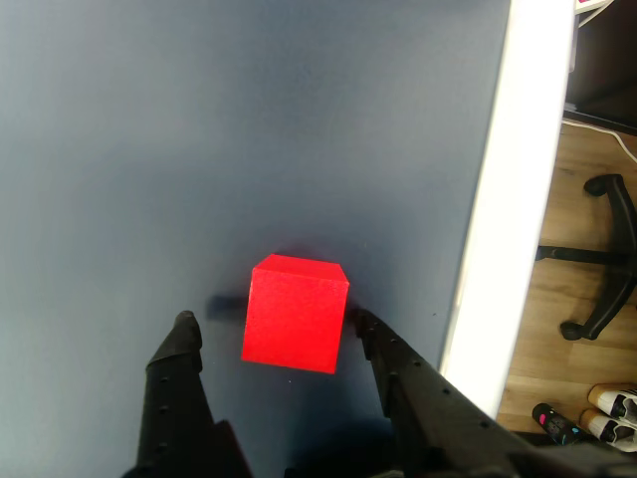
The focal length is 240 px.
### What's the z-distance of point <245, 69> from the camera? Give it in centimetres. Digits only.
12.1

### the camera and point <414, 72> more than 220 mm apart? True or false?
False.

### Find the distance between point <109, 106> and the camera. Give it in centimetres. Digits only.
12.0

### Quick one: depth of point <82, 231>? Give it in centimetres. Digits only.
12.4

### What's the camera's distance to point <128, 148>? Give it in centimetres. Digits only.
12.2

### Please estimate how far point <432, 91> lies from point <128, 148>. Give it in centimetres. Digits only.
15.6

